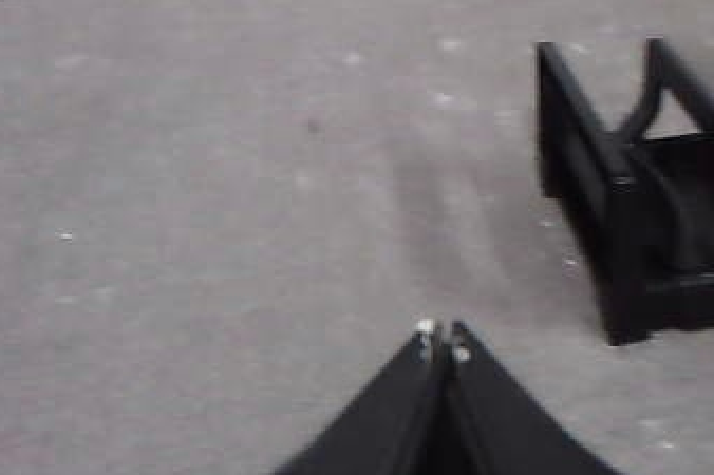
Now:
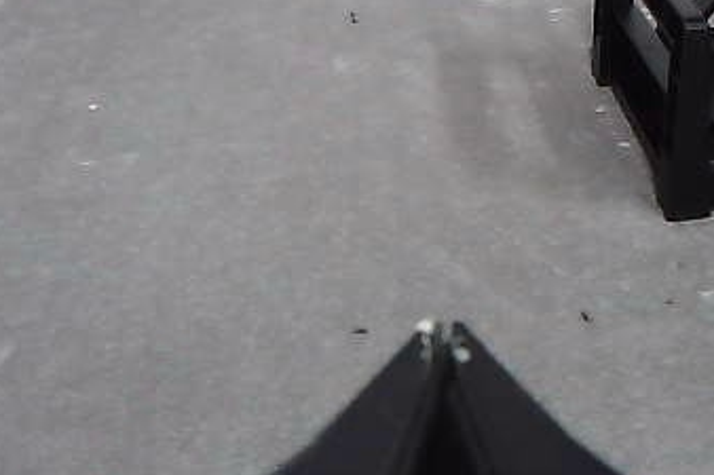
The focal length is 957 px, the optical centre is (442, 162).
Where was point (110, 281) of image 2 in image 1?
[94, 431]
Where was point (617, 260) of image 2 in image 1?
[566, 389]
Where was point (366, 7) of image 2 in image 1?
[325, 114]
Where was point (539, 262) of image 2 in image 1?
hidden
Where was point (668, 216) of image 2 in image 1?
[612, 340]
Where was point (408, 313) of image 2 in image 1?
hidden
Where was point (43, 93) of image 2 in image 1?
[18, 222]
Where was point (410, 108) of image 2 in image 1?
[371, 228]
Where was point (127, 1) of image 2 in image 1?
[94, 113]
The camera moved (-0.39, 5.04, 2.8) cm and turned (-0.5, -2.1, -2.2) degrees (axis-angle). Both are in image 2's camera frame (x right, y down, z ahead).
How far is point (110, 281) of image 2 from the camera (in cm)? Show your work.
Match in image 1: (94, 431)
Lens distortion: small
Corrected for the turn = (94, 431) rotated by (0.5, 2.1, 2.2) degrees = (124, 406)
Parallax in y = 406 − 281 = 125 px
Pixels from centre = 406 − 162 = 244 px
Depth = (focal length × move down − pixels from centre × move ahead) / parallax = (957 × 5.04 − 244 × 2.8) / 125 = (4823.28 − 683.2) / 125 = 4140.08 / 125 = 33.1 cm
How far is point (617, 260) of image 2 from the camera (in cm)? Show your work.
Match in image 1: (566, 389)
Lens distortion: small
Corrected for the turn = (566, 389) rotated by (0.5, 2.1, 2.2) degrees = (593, 387)
Parallax in y = 387 − 260 = 127 px
Pixels from centre = 387 − 162 = 225 px
Depth = (focal length × move down − pixels from centre × move ahead) / parallax = (957 × 5.04 − 225 × 2.8) / 127 = (4823.28 − 630) / 127 = 4193.28 / 127 = 33.0 cm
